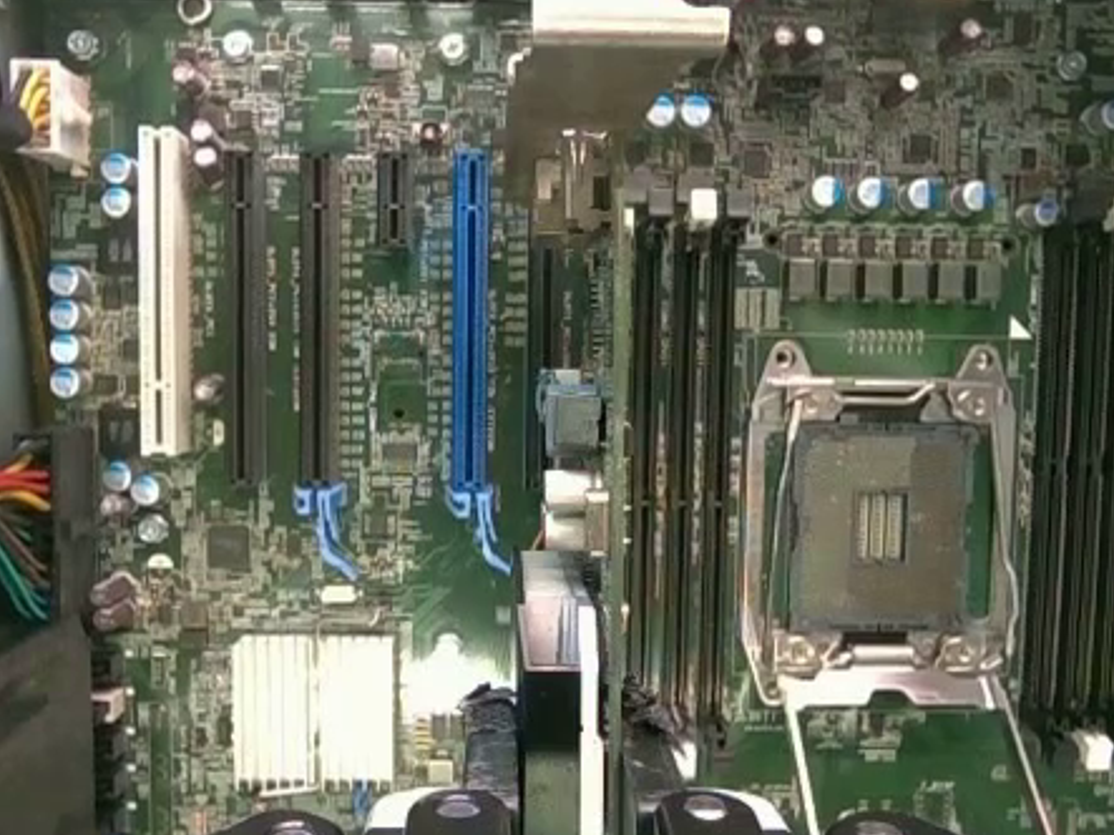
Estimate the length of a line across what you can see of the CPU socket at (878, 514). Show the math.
Actual size ~ 8.2 cm
Opposite edges: (878, 378), (878, 672)
Size in pixels = 672 - 378 = 294 px
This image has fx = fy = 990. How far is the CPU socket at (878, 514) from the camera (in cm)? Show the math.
Distance from the camera = focal length * actual size / size in pixels = 990 * 8.2 / 294 = 27.6 cm
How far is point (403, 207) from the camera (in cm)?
26.4
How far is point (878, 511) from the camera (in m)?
0.28
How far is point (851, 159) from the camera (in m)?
0.27
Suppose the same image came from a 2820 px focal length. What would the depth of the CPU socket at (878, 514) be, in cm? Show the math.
Distance from the camera = focal length * actual size / size in pixels = 2820 * 8.2 / 294 = 78.7 cm
